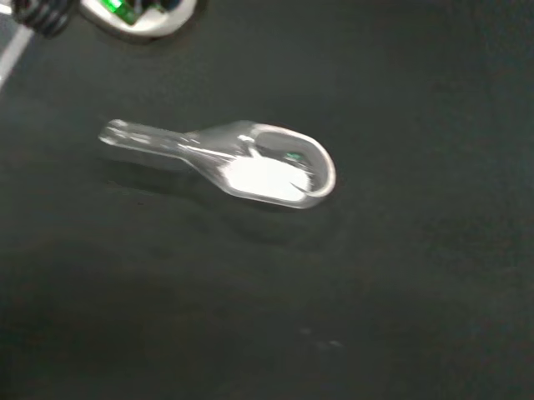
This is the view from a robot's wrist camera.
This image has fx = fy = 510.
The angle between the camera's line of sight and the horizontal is 58°.
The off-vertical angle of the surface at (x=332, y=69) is 90°.
